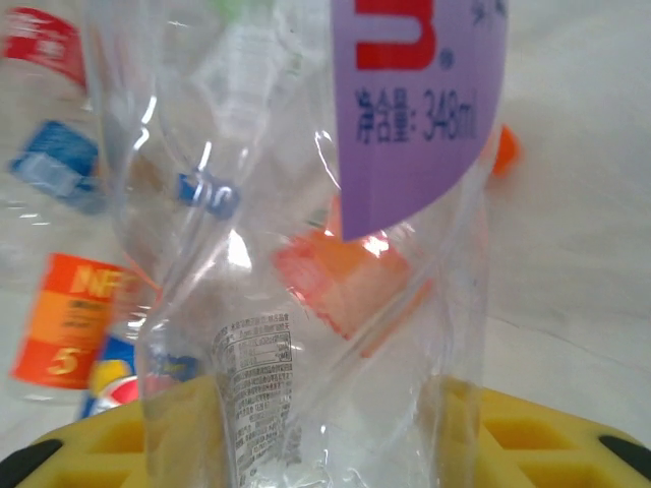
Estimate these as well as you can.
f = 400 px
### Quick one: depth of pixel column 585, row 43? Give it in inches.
About 7.3 in

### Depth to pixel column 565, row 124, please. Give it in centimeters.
About 18.3 cm

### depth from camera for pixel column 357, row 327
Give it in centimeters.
About 19.2 cm

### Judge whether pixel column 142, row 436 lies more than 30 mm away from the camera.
Yep

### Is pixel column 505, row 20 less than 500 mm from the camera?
Yep

